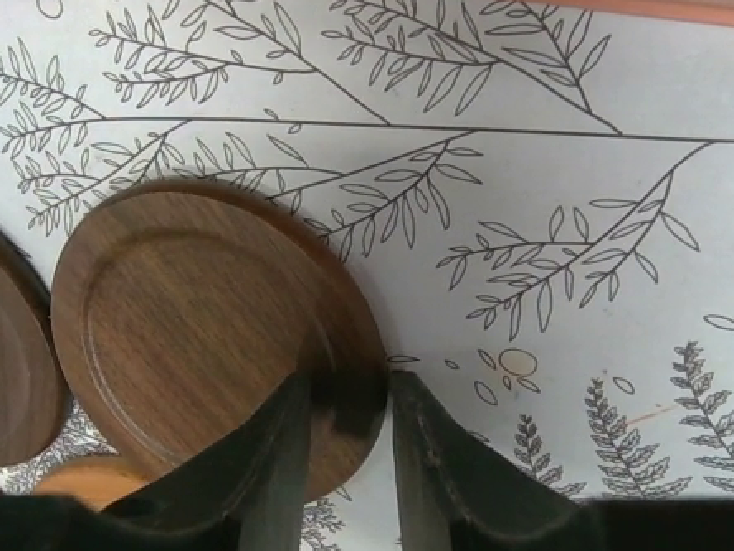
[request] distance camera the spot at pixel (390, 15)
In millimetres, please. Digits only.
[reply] 122
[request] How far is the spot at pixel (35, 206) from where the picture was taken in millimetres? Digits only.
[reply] 163
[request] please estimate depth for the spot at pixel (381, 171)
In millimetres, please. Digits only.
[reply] 133
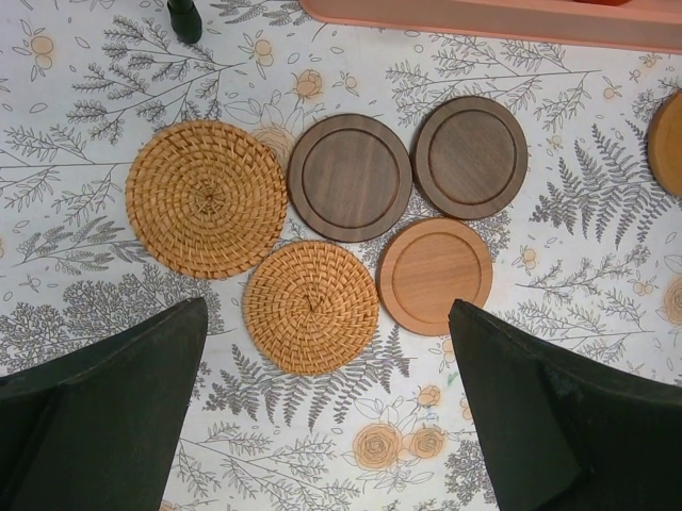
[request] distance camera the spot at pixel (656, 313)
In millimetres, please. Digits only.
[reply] 351
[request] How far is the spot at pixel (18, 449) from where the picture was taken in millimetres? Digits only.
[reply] 61
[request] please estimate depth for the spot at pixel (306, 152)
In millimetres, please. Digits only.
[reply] 288
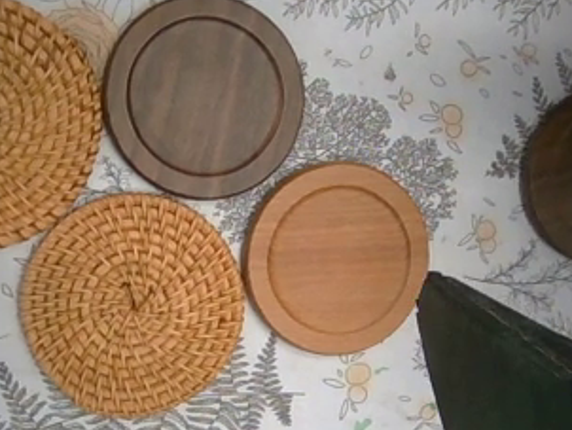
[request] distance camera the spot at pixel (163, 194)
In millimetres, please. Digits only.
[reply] 327
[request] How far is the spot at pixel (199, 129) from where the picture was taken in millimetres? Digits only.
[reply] 324
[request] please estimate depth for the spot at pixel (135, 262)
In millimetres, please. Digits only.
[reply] 320
